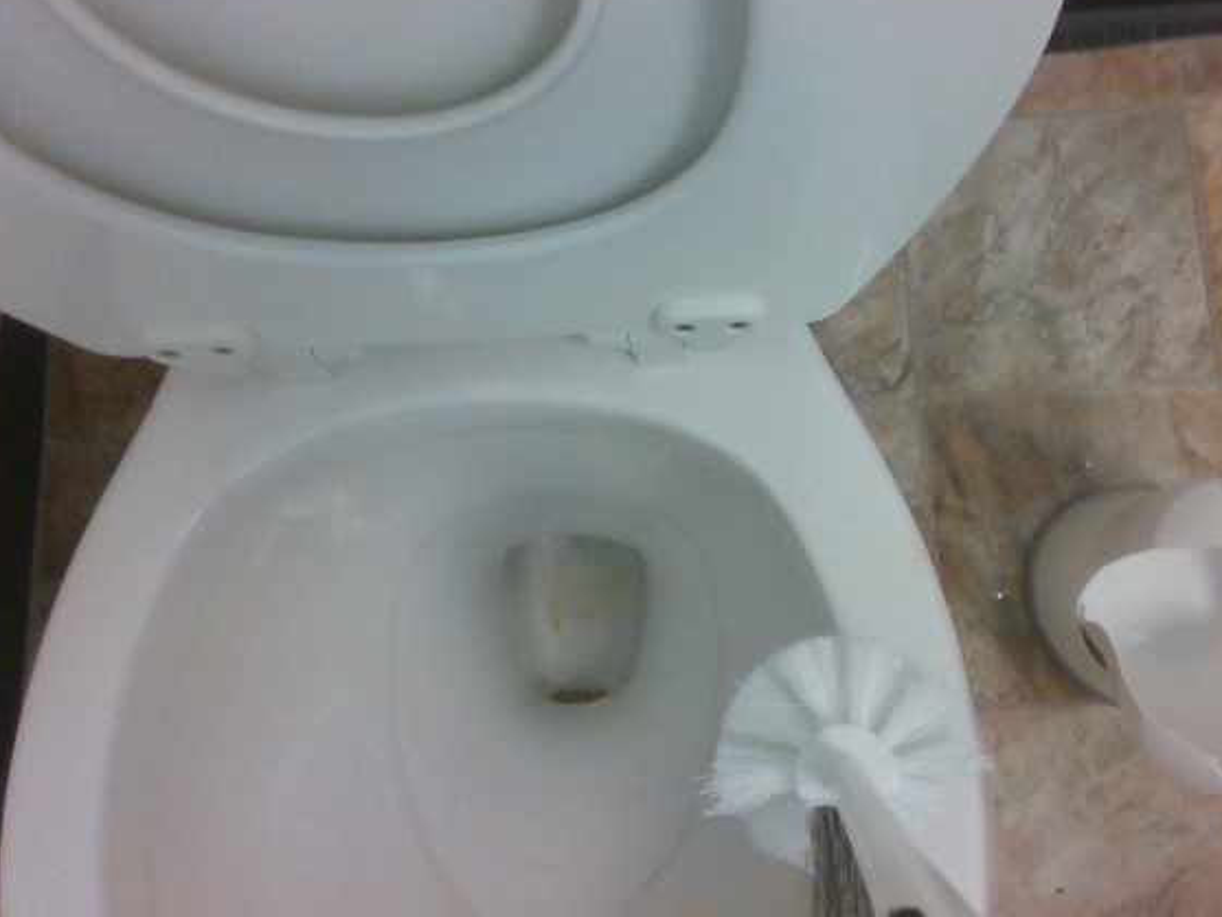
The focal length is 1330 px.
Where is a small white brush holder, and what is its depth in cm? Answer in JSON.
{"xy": [1152, 582], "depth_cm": 77.0}
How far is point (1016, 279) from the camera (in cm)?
90.1
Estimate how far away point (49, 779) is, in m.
0.492
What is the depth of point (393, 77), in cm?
35.3
